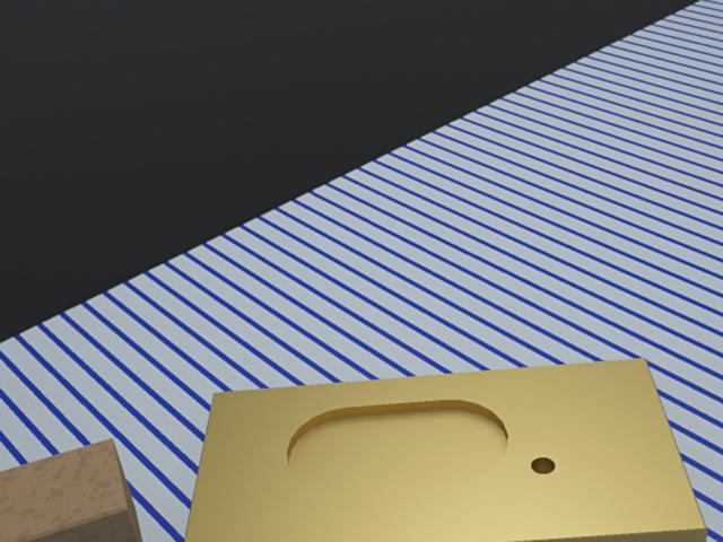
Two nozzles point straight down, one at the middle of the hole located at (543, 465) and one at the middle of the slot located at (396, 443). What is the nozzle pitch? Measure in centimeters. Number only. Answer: 4.4
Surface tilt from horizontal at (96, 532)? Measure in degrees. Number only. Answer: 90
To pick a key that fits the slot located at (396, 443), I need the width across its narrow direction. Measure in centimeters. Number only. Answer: 3.7
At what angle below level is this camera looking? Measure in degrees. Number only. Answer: 33
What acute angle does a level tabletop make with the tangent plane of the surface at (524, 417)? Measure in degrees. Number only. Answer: 0
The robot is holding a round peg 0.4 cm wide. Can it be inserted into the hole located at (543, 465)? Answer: yes
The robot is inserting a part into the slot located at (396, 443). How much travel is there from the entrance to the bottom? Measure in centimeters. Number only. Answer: 0.4
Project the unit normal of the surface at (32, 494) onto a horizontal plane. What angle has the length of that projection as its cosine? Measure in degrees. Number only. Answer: 90
